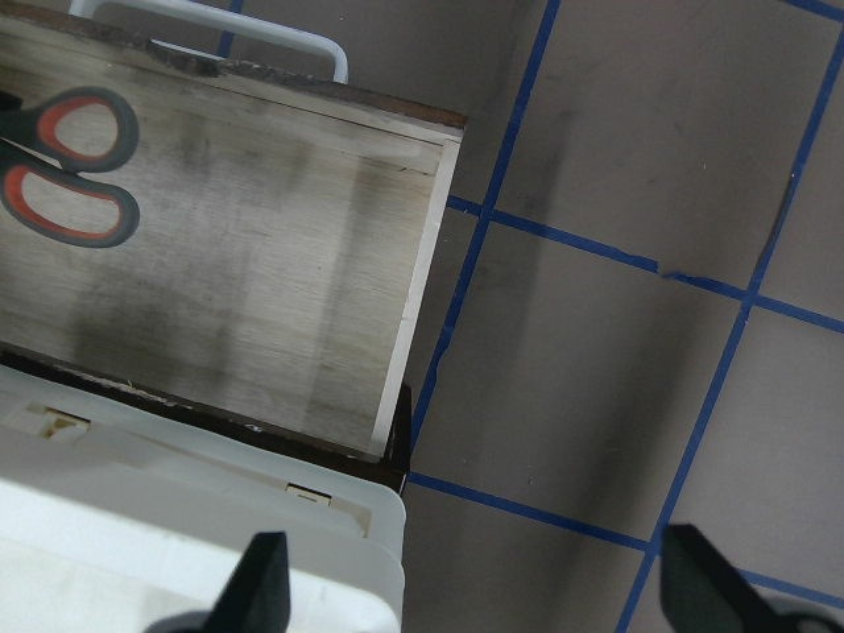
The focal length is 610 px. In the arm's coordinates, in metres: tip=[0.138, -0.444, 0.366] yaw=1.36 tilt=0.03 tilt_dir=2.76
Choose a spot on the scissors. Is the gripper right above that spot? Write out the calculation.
Scissors: pixel (30, 128)
Going straight down, the gripper lands at: (438, 355)
Gap right in the image ≈ -0.263 m
Gap up in the image ≈ 0.170 m
Image right, in the arm's axes = (cos(yaw), sin(yaw)) = (cos(1.36), sin(1.36)) = (0.209, 0.978)
Image up, in the arm's axes = (-sin(yaw), cos(yaw)) = (-0.978, 0.209)
Move = gap right · image right + gap up · image up = -0.263 · (0.209, 0.978) + 0.170 · (-0.978, 0.209) = (-0.221, -0.222) m
New position = tip + move = (0.138, -0.444) + (-0.221, -0.222) = (-0.083, -0.666) m
Length of the move = √((-0.221)² + (-0.222)²) = 0.313 m
Lined up (within 0.02 m)? 0.313 ≥ 0.02, so no
